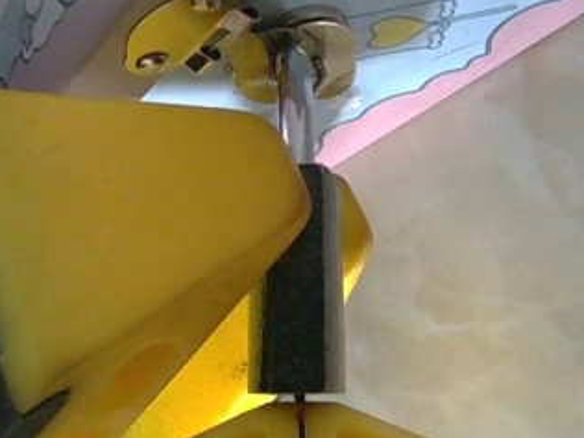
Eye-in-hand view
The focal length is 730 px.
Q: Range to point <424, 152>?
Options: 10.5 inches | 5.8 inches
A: 5.8 inches
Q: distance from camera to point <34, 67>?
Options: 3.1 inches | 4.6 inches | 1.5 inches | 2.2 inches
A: 4.6 inches
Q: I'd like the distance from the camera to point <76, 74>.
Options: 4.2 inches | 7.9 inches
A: 4.2 inches
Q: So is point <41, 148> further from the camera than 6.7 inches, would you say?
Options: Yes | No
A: No
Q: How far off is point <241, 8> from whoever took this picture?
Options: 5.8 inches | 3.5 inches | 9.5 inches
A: 3.5 inches
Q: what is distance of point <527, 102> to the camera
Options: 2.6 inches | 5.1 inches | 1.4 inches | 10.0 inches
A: 5.1 inches
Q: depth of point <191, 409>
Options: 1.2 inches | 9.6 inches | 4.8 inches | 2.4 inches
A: 4.8 inches
